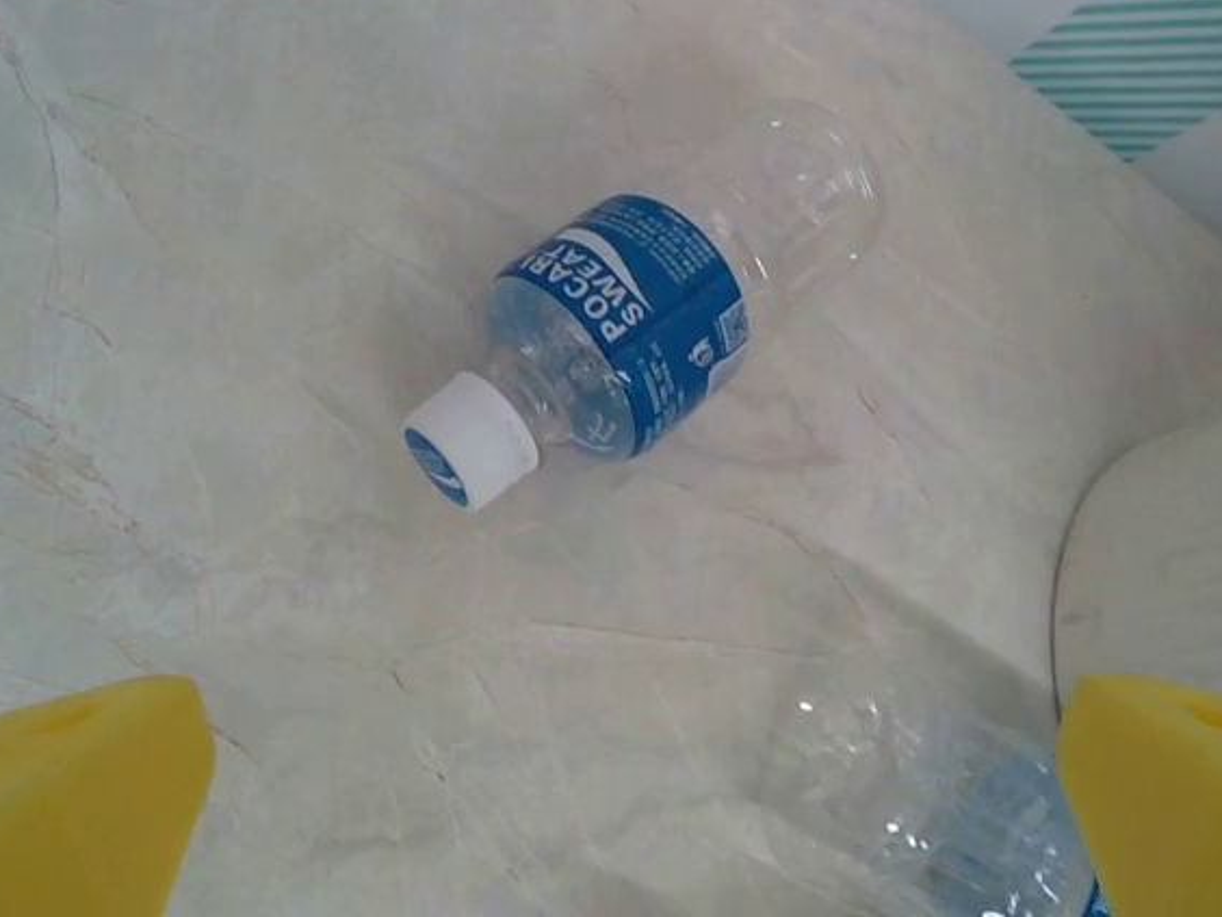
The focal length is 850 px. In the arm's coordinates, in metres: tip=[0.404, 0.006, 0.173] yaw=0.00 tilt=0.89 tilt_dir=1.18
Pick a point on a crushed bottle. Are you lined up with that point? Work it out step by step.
Crushed bottle: pixel (941, 820)
Where the gripper would land if lowered straight down: (384, 716)
Error right in the image ≈ 0.182 m
Error up in the image ≈ -0.034 m
Image right, in the arm's axes = (cos(yaw), sin(yaw)) = (cos(0.00), sin(0.00)) = (1.000, 0.000)
Image up, in the arm's axes = (-sin(yaw), cos(yaw)) = (0.000, 1.000)
Move = error right × image right + error up × image up = 0.182 × (1.000, 0.000) + (-0.034) × (0.000, 1.000) = (0.182, -0.034) m
New position = tip + move = (0.404, 0.006) + (0.182, -0.034) = (0.586, -0.028) m
Distance to move = √(0.182² + (-0.034)²) = 0.185 m
Lined up (within 0.02 m)? 0.185 ≥ 0.02, so no
